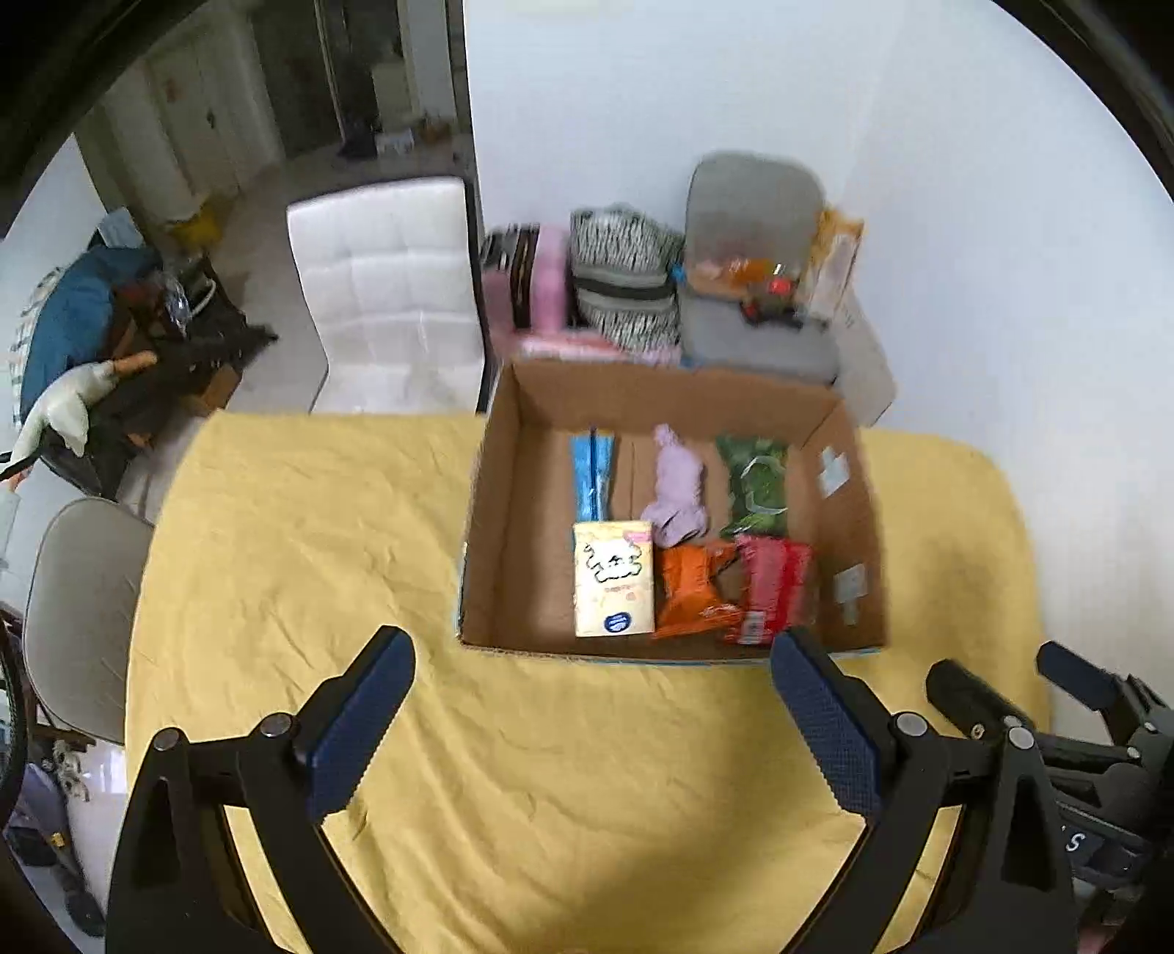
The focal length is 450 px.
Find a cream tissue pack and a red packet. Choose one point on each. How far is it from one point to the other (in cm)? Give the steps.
Cream tissue pack: at (612, 580), depth ≈ 34.2 cm
Red packet: at (770, 588), depth ≈ 35.7 cm
Difference in the image plane ≈ 13.6 cm
Depth difference = 35.7 - 34.2 = 1.5 cm
Distance = sqrt(difference in the image plane^2 + depth difference^2) = sqrt(13.6^2 + 1.5^2) = 13.7 cm
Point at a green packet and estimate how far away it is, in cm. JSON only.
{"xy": [755, 485], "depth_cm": 39.3}
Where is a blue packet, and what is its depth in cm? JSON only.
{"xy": [592, 478], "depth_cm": 41.7}
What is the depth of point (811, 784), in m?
0.320
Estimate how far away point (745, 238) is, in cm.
95.7
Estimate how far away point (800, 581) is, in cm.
35.5
